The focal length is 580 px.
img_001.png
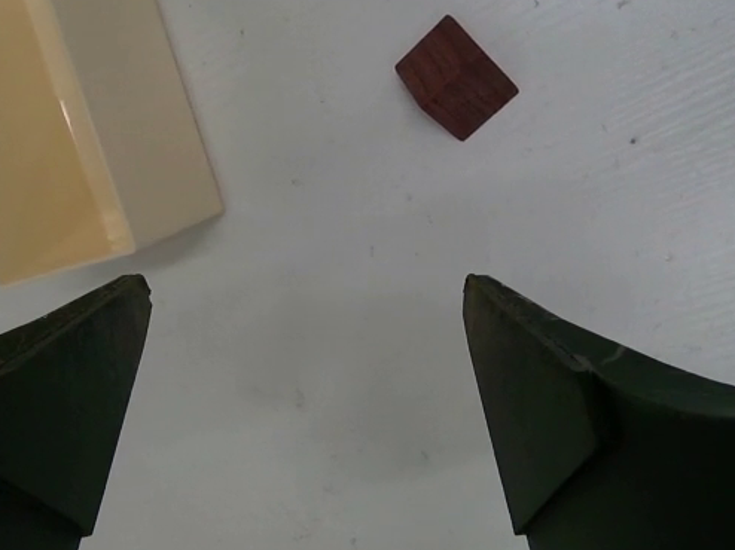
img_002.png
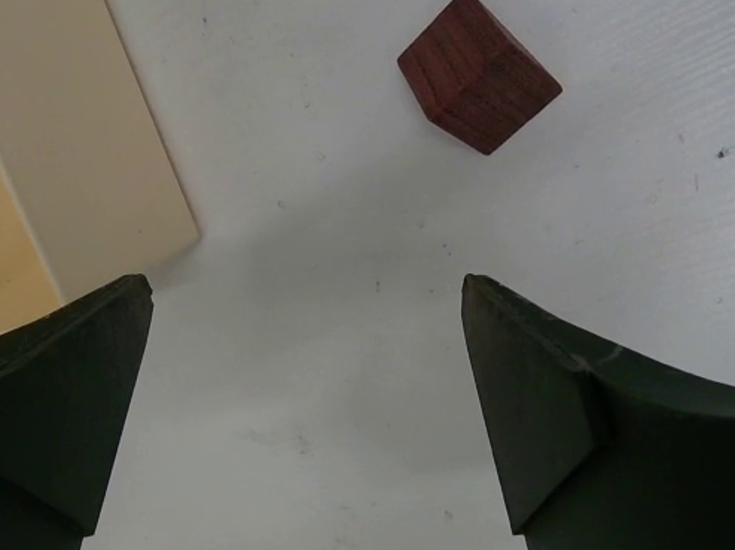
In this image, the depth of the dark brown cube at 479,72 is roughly 15.5 centimeters.
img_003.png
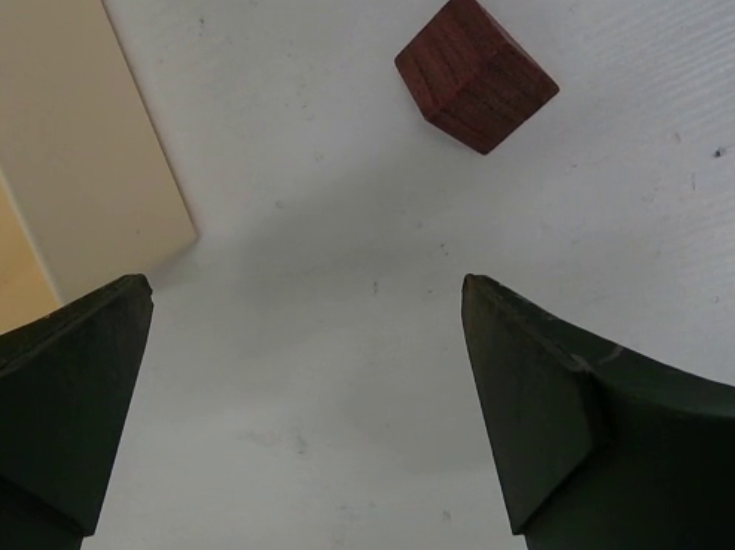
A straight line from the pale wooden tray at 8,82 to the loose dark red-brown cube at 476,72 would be 13.1 centimeters long.
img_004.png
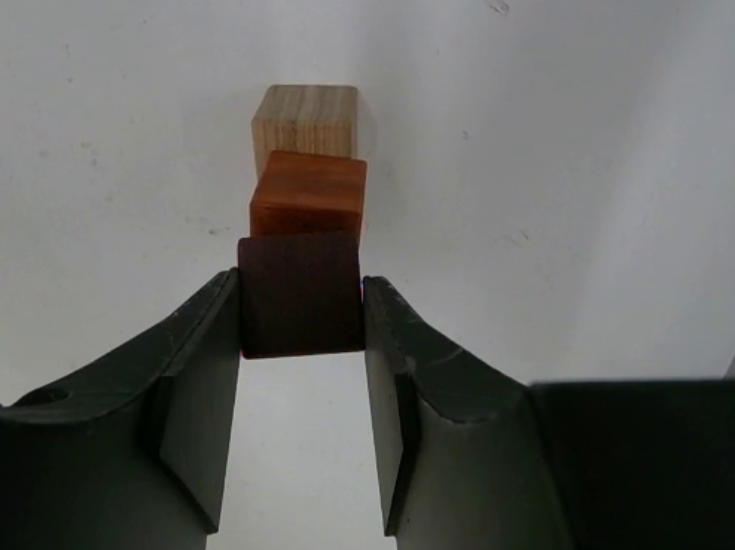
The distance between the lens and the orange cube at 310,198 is 15.2 centimeters.
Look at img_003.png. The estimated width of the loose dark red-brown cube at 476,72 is 4.0 centimeters.
